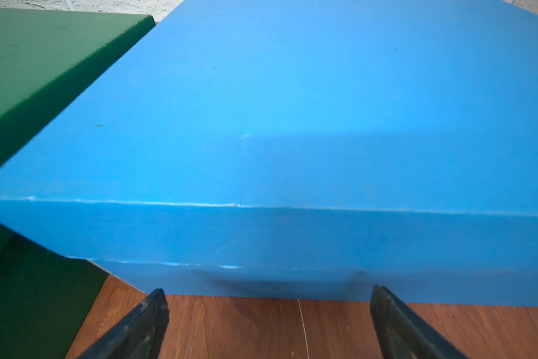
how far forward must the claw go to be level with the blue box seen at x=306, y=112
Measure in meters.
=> 0.025 m
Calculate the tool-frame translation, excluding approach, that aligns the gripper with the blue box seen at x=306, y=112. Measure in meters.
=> right by 0.013 m, then up by 0.074 m
